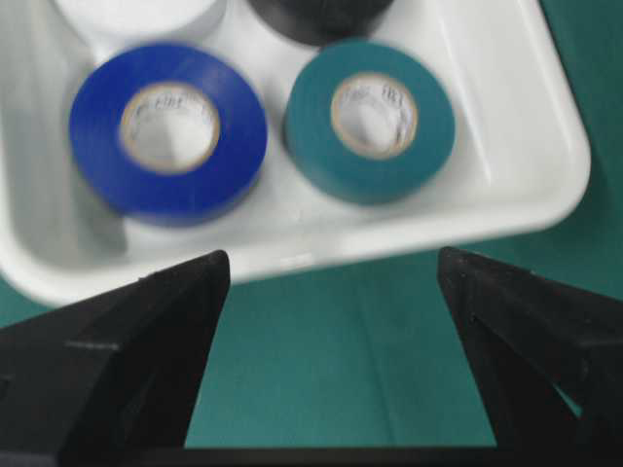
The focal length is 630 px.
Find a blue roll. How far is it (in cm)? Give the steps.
Location: (97, 146)
Edge pixels: (70, 111), (263, 156)
Apparent size = sqrt((263 - 70)^2 + (156 - 111)^2) = 198 px
Actual size ≈ 7.5 cm
Depth = focal length * actual size / apparent size = 630 * 7.5 / 198 = 23.9 cm
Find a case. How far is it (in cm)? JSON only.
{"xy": [527, 164], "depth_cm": 27.1}
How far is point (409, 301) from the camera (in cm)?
26.7
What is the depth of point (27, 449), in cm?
7.9
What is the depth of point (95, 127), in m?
0.24
